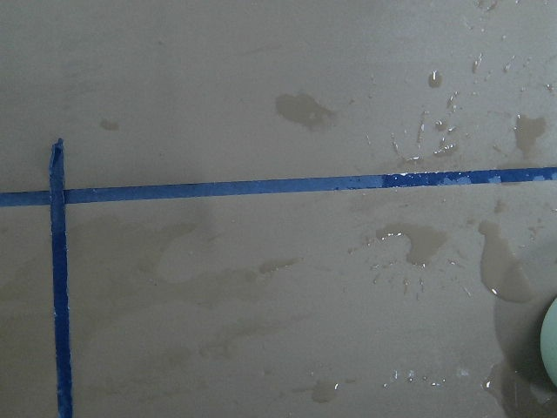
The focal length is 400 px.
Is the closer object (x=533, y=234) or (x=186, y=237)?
(x=186, y=237)

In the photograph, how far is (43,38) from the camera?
0.288m

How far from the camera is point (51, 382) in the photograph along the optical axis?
28.0 centimetres

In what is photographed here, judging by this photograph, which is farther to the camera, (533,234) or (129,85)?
(533,234)

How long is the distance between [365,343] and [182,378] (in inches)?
5.28

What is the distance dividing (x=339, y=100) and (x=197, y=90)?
0.106m

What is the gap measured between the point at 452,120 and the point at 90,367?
321 mm

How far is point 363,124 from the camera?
0.305 meters

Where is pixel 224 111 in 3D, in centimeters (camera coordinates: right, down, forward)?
(-4.0, -7.3, 29.7)

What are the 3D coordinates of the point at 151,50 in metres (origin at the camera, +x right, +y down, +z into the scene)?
(-0.092, -0.117, 0.294)

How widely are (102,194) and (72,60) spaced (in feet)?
0.324

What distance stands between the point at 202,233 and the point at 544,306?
0.266 m

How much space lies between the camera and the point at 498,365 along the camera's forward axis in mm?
306

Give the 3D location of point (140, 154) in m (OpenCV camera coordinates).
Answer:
(-0.099, -0.041, 0.291)

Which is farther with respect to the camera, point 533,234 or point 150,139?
point 533,234

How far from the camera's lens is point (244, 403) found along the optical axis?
29.0 centimetres

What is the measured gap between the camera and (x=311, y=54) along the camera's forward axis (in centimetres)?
30.3

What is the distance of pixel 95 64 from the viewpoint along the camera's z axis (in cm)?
29.0

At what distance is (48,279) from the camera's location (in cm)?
28.2

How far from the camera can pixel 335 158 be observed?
302 mm

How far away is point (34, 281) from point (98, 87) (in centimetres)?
14.4
